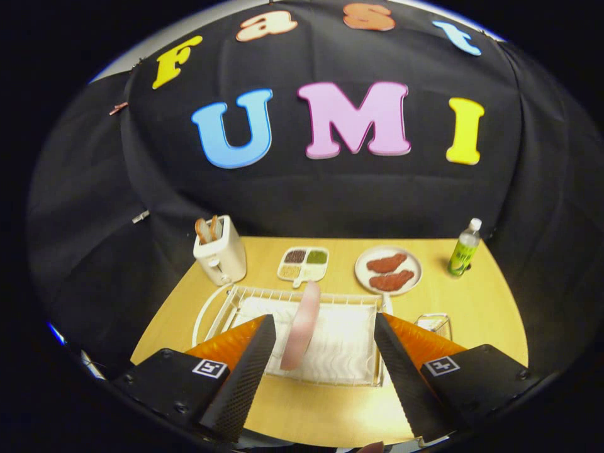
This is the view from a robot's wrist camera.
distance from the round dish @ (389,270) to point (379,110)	586 millimeters
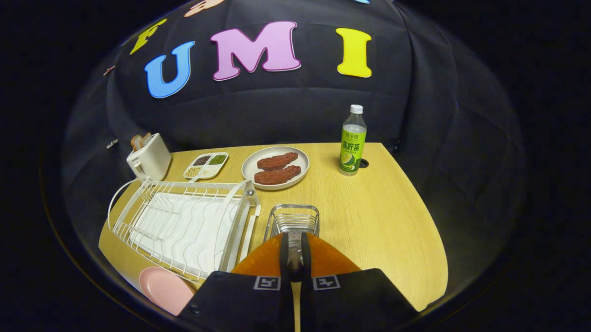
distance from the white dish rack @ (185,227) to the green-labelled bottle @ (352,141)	476 millimeters
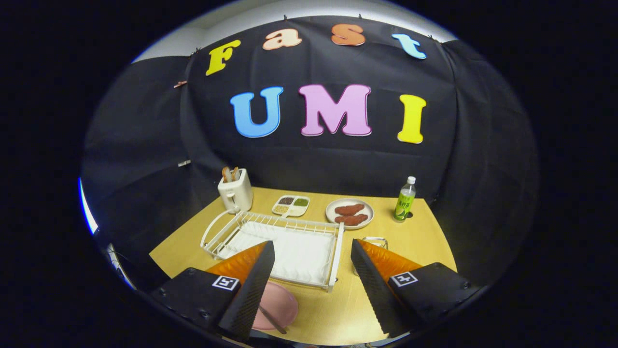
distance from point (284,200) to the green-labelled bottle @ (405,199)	550 millimeters
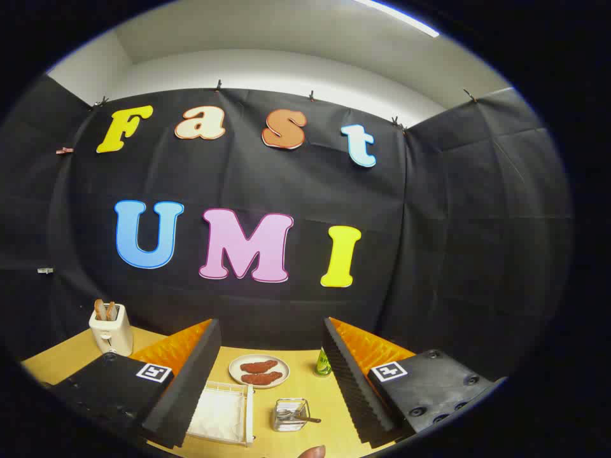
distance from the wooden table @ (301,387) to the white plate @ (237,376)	214 millimeters
